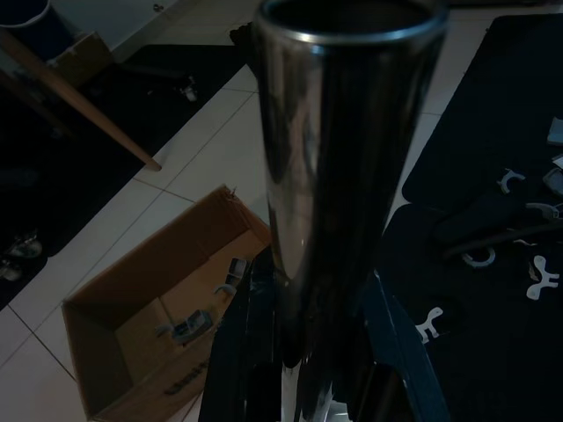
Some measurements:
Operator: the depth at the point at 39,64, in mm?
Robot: 815 millimeters
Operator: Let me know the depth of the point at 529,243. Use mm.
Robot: 627 millimeters
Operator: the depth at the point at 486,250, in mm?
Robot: 645 millimeters
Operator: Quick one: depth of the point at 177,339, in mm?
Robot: 708 millimeters
